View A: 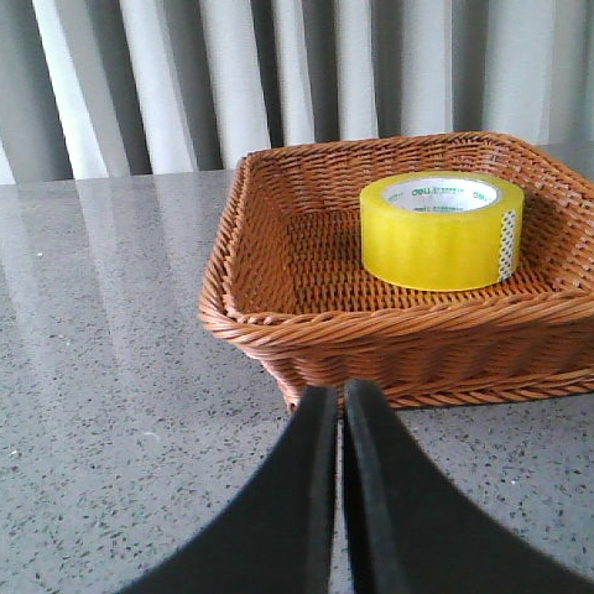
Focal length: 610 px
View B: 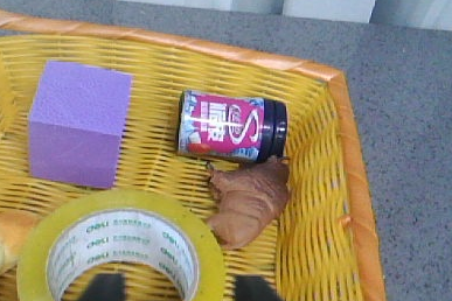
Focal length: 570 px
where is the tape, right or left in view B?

Left

